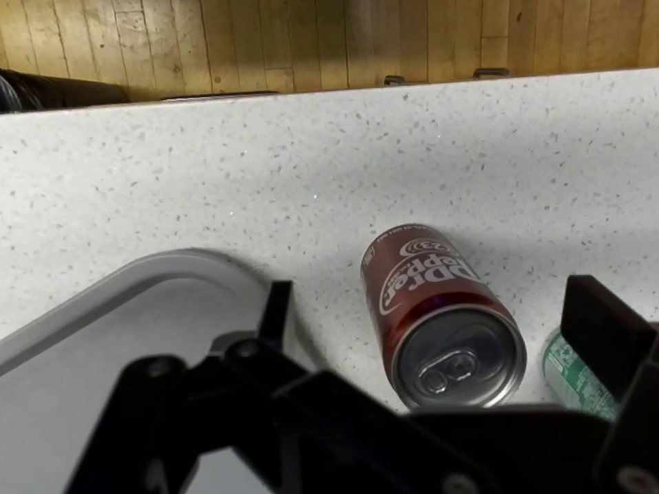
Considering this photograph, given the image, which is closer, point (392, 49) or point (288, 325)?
point (288, 325)

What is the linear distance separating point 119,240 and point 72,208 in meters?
0.029

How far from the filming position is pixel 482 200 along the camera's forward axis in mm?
284

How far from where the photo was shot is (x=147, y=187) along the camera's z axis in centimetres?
27.1

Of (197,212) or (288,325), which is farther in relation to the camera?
(197,212)

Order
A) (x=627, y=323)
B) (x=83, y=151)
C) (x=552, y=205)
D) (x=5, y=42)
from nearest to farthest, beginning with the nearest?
(x=627, y=323) → (x=83, y=151) → (x=552, y=205) → (x=5, y=42)

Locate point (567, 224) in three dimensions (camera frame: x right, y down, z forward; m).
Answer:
(0.139, -0.013, 0.291)

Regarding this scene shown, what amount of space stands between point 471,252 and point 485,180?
0.140 feet

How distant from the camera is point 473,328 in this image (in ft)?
0.637

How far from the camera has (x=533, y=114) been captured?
0.884 feet

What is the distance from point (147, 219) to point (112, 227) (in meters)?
0.020

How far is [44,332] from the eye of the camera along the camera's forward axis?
275mm

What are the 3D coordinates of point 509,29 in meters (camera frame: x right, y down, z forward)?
(0.387, -0.469, 1.068)

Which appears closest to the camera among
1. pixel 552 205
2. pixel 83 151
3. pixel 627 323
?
pixel 627 323

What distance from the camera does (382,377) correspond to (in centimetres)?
31.9

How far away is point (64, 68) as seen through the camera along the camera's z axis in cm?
104.9

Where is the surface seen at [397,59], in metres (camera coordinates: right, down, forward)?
(0.146, -0.406, 1.076)

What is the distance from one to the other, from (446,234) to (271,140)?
4.45 inches

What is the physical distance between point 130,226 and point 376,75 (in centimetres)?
91.1

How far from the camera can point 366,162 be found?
0.896 ft

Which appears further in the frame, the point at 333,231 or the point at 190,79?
the point at 190,79

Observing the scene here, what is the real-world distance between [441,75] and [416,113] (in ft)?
2.965

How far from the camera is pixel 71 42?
1.032m
